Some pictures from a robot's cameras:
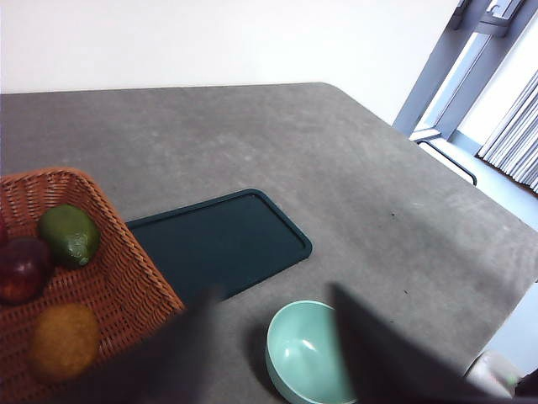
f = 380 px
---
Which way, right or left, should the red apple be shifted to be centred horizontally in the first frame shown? Right.
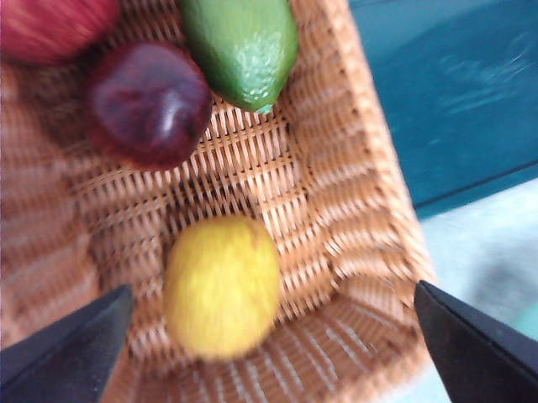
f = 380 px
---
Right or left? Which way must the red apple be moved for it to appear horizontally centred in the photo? Right.
